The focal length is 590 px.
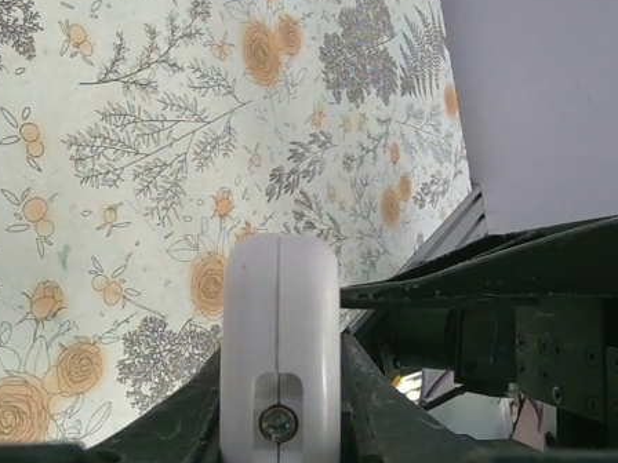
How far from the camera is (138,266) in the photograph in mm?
334

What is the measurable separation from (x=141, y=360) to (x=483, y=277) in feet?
0.735

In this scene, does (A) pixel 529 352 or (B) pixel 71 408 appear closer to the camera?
(A) pixel 529 352

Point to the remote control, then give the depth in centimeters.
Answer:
(279,307), 8.0 centimeters

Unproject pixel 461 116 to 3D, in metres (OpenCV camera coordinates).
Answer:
(0.199, -0.149, 0.787)

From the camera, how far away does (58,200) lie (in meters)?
0.295

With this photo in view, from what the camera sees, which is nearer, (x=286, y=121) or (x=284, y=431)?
(x=284, y=431)

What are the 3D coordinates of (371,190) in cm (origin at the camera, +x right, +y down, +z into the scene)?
(5.9, -3.7, 56.3)

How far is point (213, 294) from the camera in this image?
0.381 m

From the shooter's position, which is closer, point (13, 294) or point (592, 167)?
point (13, 294)

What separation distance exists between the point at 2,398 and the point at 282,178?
248 millimetres

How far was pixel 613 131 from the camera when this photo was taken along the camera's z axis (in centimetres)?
70.1

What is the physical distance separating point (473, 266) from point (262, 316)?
0.108m

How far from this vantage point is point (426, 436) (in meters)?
0.088

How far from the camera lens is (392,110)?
60.2 centimetres

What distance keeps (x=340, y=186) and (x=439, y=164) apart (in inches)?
8.92

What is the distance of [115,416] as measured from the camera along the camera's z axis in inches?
12.34

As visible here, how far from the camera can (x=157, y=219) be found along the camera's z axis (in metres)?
0.347
